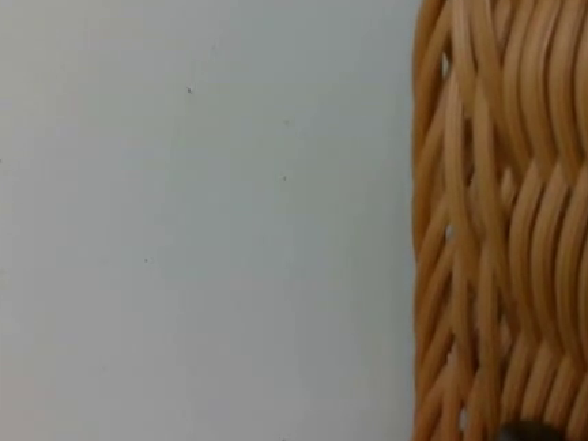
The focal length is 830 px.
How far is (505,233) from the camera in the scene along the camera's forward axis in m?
0.181

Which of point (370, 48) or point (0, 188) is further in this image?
point (370, 48)

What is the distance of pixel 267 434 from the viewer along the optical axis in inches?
9.41

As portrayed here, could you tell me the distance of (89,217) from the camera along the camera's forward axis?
210 mm

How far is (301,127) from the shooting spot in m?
0.240

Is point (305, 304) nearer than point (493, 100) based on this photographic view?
No

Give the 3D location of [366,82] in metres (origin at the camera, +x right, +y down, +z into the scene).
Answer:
(0.022, -0.041, 0.250)

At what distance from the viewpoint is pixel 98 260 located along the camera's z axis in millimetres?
212

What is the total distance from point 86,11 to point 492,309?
0.121 m

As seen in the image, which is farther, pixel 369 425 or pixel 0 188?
pixel 369 425

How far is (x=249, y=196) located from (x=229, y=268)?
0.021 meters

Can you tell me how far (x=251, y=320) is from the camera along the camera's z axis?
235 millimetres

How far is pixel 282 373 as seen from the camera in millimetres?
241

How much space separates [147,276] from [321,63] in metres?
0.080

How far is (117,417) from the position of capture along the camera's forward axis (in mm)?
216

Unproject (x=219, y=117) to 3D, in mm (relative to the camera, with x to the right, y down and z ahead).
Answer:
(-20, -28, 227)

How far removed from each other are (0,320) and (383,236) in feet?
0.374

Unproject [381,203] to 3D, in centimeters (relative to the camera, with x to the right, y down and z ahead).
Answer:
(2.7, -0.5, 25.5)

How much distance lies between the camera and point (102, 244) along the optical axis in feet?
0.696

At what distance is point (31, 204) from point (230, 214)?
54 millimetres

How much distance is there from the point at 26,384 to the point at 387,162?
0.122 metres
